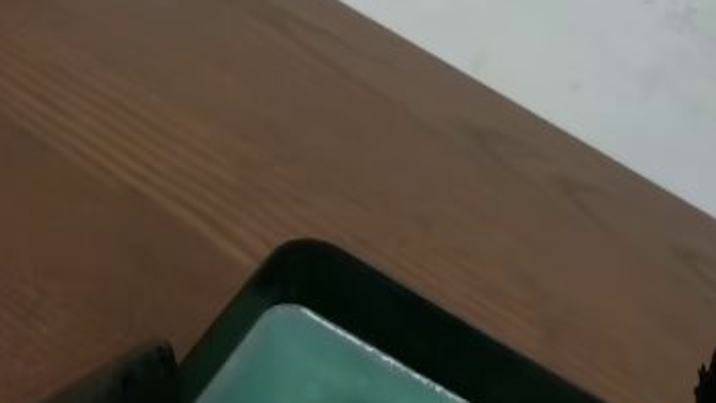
From where this photo was taken, how far away is pixel (94, 190)?
(a) 10 centimeters (b) 18 centimeters (c) 60 centimeters (d) 33 centimeters
d
Range to pixel (163, 102)?
(a) 74 centimeters (b) 40 centimeters (c) 22 centimeters (d) 12 centimeters
b
What is the depth value of pixel (450, 66)?
(a) 60 centimeters (b) 98 centimeters
a
How far off is pixel (574, 188) from whoever took this picture?
(a) 52 centimeters (b) 207 centimeters (c) 104 centimeters
a
